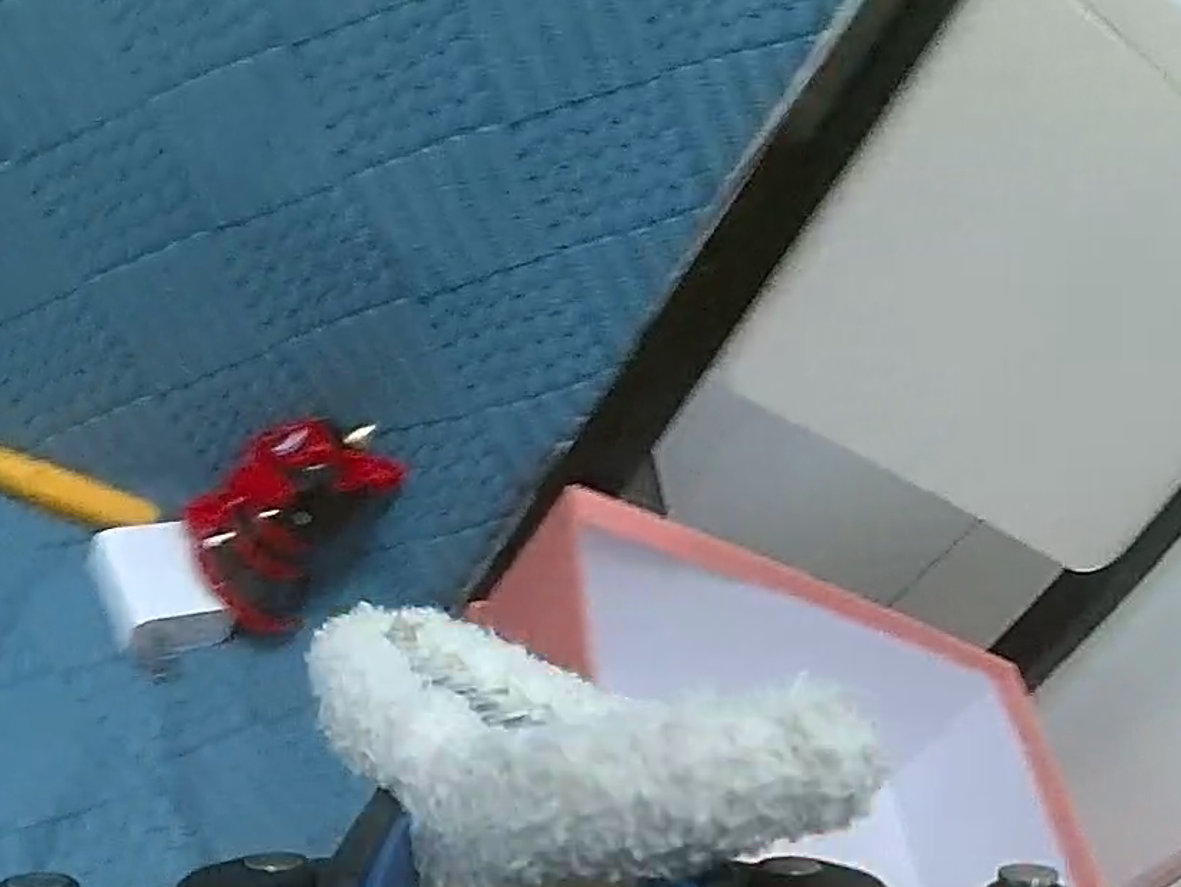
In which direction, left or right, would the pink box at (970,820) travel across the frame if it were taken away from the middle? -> right
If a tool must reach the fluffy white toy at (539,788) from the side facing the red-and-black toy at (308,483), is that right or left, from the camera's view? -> left
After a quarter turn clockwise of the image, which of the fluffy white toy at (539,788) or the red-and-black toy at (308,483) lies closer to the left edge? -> the fluffy white toy
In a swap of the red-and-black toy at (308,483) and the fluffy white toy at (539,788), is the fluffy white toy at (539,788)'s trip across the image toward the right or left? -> left
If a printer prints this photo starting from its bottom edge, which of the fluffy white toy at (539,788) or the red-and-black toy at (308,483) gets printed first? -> the fluffy white toy
